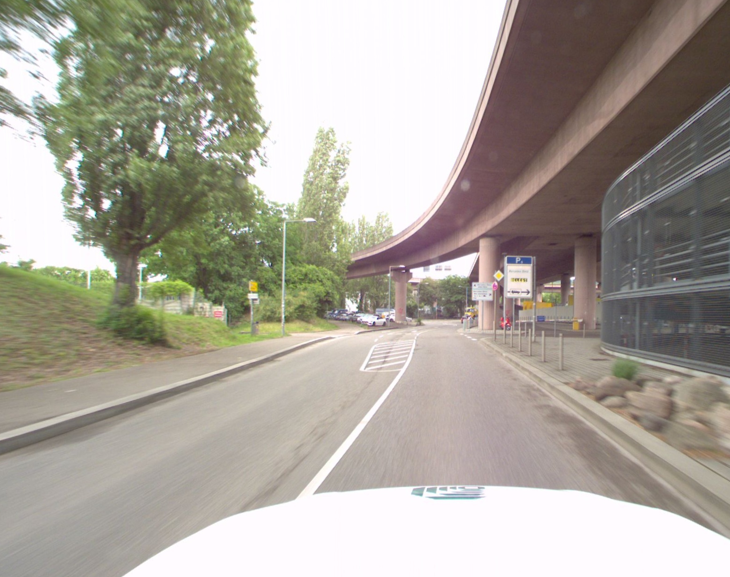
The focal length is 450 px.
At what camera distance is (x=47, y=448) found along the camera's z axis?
20.3ft

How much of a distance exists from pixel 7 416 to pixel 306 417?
4.11 meters

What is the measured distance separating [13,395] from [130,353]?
764 cm

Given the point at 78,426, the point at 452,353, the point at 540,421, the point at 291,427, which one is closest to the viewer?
the point at 540,421

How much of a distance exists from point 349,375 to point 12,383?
290 inches

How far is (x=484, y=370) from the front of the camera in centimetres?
1201

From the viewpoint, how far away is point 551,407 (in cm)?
700

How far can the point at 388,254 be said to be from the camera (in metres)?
78.0

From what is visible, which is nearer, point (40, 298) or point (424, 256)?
point (40, 298)

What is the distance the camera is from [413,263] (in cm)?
7159

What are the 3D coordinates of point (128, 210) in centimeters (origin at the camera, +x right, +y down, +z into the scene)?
(-837, -276, 1858)

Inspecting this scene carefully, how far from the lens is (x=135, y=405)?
8.54 metres

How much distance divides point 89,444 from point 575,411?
666 centimetres

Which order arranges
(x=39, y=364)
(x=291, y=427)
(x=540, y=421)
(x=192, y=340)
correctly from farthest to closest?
(x=192, y=340)
(x=39, y=364)
(x=291, y=427)
(x=540, y=421)

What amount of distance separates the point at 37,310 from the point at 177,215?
5.36 meters

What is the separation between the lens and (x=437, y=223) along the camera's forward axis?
50777mm

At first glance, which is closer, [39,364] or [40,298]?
[39,364]

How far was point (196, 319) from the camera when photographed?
89.7ft

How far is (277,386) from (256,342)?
49.9 ft

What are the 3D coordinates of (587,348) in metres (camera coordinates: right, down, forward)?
(9.20, 2.39, 17.18)

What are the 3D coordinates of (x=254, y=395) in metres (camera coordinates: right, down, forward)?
(-2.13, 2.15, 9.60)

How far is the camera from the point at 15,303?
648 inches

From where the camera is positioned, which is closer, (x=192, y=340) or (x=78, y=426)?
(x=78, y=426)
